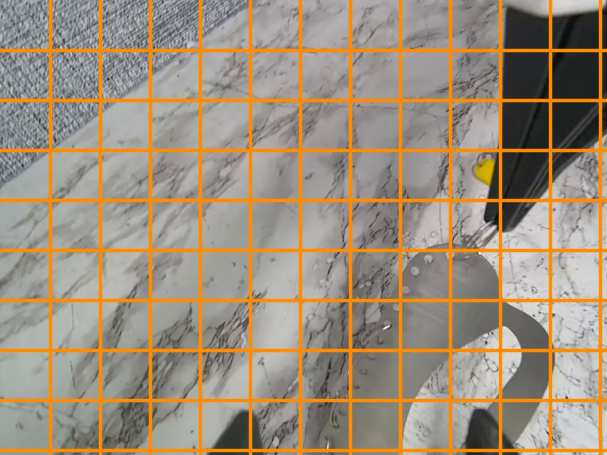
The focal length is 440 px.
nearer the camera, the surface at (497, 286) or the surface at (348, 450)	surface at (497, 286)
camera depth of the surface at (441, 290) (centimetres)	18.6
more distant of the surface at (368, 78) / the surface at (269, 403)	surface at (368, 78)
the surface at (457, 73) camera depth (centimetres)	44.4
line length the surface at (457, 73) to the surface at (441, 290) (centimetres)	33.3
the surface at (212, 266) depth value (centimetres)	36.7
